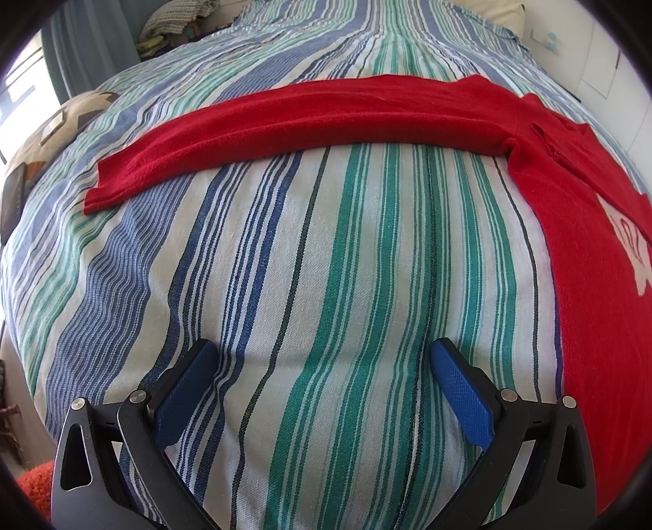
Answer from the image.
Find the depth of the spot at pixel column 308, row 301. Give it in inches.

about 3.5 inches

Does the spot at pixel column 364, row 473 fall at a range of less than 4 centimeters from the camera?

no

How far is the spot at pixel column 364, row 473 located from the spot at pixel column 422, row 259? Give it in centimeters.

about 8.4 centimeters

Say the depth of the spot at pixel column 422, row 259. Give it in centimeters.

about 9.6 centimeters

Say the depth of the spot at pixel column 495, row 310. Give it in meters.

about 0.087 meters

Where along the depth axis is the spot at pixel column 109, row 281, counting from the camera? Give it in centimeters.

about 9.3 centimeters

